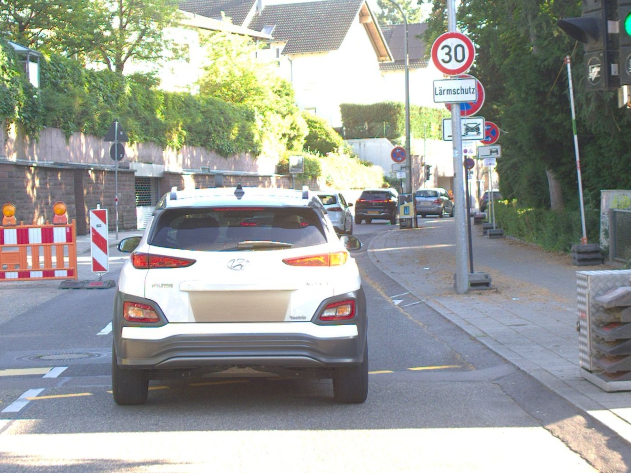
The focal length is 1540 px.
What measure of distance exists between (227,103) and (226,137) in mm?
2387

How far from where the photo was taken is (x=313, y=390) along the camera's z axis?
10.6 m

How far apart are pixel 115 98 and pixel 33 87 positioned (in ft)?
40.5

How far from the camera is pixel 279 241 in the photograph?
33.6 feet

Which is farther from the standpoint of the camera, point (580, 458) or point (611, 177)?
point (611, 177)

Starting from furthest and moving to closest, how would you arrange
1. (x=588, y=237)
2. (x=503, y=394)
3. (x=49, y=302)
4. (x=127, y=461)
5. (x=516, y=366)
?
(x=588, y=237) → (x=49, y=302) → (x=516, y=366) → (x=503, y=394) → (x=127, y=461)

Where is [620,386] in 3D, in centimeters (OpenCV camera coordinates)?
(211, 103, 1075)

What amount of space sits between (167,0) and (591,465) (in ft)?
188

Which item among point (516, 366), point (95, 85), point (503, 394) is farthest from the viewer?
point (95, 85)

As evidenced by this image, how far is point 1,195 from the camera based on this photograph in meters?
43.0

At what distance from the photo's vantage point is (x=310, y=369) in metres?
10.1

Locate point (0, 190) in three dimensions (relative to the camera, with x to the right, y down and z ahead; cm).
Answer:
(-883, -128, 4300)

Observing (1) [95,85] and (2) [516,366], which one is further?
(1) [95,85]

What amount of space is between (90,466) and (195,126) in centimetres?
6099

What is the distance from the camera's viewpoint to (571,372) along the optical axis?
12.2 metres

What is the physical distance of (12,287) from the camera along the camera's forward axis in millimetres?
25942

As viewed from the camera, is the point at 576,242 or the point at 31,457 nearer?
the point at 31,457

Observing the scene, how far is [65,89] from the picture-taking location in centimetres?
5191

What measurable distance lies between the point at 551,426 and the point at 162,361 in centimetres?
260

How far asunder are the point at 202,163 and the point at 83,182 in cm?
2011

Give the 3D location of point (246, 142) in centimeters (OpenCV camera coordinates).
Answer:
(-346, -475, 7780)

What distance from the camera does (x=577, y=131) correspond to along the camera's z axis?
2998 centimetres

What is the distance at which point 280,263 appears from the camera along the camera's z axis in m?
10.1
